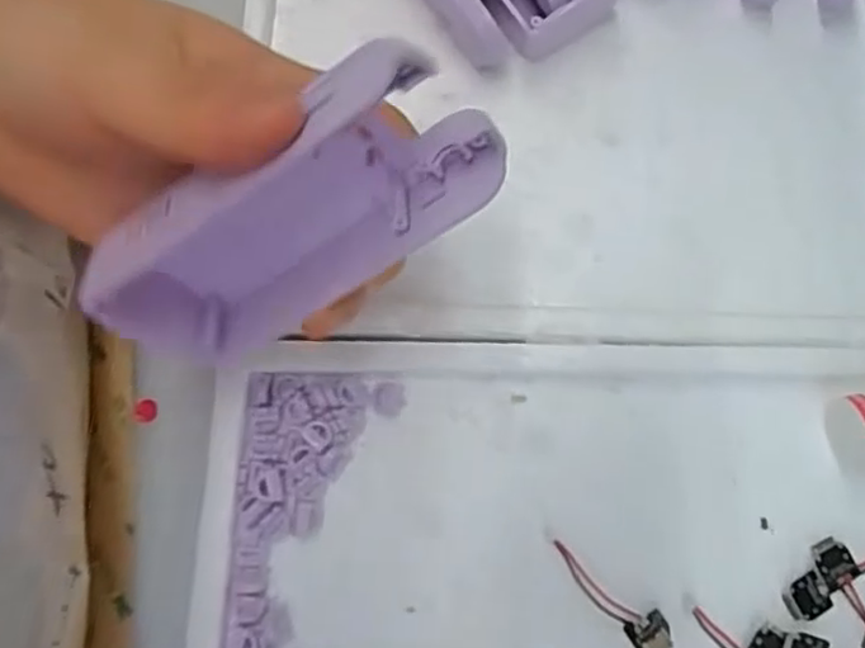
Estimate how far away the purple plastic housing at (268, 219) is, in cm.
20.3
